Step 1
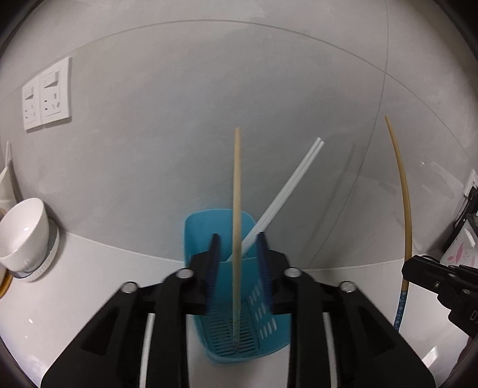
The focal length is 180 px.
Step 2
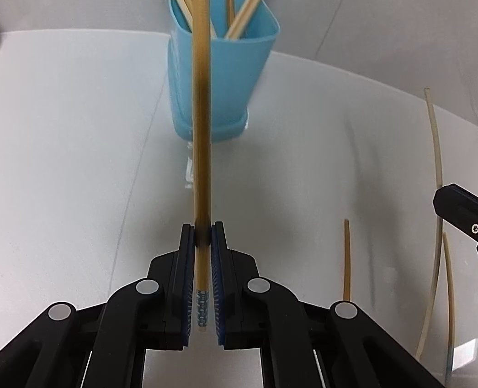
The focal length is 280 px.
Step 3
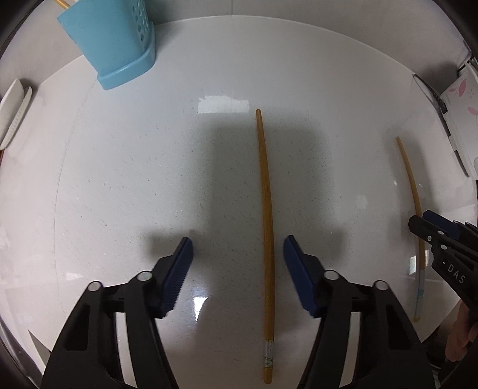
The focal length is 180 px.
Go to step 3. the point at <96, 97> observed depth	17.0 centimetres.
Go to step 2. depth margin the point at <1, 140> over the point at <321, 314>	17.5 centimetres.
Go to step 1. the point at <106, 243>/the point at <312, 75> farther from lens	The point at <106, 243>.
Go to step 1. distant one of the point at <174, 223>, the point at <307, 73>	The point at <174, 223>.
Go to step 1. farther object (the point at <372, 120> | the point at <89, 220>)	The point at <89, 220>.
